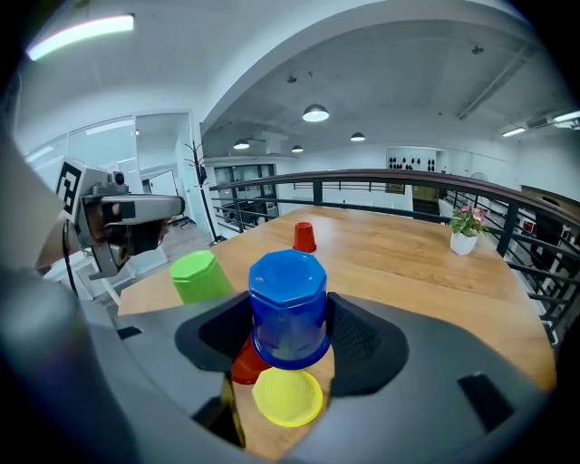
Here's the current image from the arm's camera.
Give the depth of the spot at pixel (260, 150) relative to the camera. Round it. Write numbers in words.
Five hundred five centimetres
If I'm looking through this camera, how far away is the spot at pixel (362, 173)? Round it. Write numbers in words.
Seventy-two centimetres
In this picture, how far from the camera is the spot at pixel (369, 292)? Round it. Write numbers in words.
Twenty-four centimetres
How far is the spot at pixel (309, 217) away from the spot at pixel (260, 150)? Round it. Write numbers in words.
Five hundred fifty-three centimetres
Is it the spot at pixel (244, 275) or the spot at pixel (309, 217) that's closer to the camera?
The spot at pixel (244, 275)
